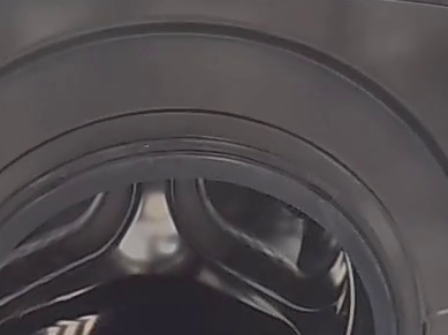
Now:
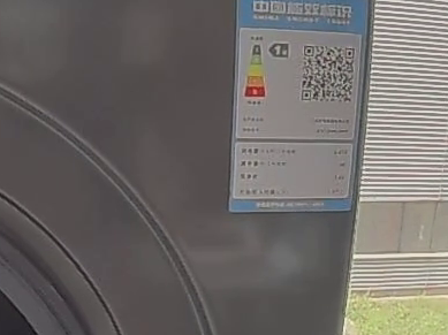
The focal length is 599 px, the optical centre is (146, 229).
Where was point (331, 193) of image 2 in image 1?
out of view
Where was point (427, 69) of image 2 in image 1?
out of view
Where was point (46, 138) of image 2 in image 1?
[404, 131]
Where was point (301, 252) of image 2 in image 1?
out of view
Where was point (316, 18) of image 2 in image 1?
out of view
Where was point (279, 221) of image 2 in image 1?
out of view
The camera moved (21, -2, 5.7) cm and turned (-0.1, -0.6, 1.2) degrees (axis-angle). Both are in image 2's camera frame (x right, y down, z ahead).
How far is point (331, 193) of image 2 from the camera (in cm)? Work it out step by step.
In image 1: out of view, so can't triangulate
Depth ≈ 30.4 cm
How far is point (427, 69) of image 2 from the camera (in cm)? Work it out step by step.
In image 1: out of view, so can't triangulate
Depth ≈ 91.2 cm
